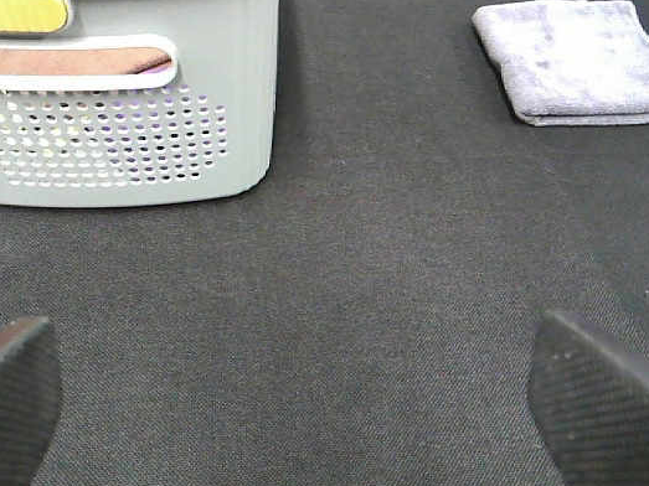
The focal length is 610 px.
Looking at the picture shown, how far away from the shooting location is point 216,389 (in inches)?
14.06

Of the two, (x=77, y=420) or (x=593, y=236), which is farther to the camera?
(x=593, y=236)

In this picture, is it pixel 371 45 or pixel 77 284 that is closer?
pixel 77 284

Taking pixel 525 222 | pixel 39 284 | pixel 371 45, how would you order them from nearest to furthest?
pixel 39 284 < pixel 525 222 < pixel 371 45

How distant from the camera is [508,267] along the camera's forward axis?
0.421m

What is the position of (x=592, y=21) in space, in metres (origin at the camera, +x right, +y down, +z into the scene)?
(0.240, -0.199, 0.554)

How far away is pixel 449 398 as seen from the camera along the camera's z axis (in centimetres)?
36.5

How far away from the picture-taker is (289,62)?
0.533 meters

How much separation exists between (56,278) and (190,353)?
0.105 metres

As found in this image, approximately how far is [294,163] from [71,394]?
0.221 metres

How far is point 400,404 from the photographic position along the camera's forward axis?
36.1cm

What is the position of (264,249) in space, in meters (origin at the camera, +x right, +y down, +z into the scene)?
(-0.040, 0.005, 0.415)

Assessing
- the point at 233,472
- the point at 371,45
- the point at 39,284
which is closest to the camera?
the point at 233,472

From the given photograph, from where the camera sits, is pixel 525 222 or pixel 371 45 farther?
pixel 371 45

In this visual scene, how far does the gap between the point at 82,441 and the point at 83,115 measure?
181 millimetres

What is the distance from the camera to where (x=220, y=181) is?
41.7cm

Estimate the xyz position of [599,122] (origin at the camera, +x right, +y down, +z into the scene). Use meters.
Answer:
(0.223, -0.099, 0.507)

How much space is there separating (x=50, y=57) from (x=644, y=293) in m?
0.395

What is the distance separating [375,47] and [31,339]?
50.5cm

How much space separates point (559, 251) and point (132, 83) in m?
0.301

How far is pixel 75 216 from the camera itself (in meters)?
0.422

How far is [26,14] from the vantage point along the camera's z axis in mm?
277

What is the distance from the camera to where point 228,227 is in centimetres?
42.4
